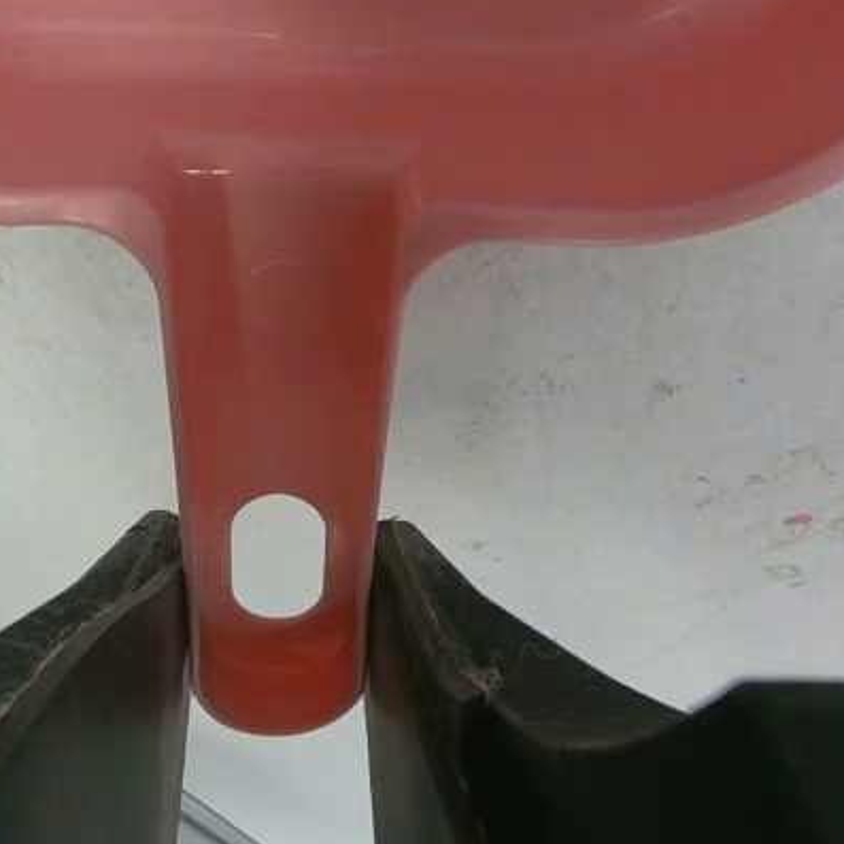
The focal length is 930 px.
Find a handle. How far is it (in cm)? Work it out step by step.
Pixel: (279, 296)
Edge pixels: (177, 447), (381, 447)
Span in pixels = 381 - 177 = 204 px
Real span ~ 2.5 cm
Distance = focal length * real span / span in pixels = 930 * 2.5 / 204 = 11.4 cm
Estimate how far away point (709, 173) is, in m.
0.094
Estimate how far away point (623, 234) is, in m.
0.094
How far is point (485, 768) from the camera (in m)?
0.063
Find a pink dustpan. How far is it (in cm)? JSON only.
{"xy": [311, 94], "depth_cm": 10.8}
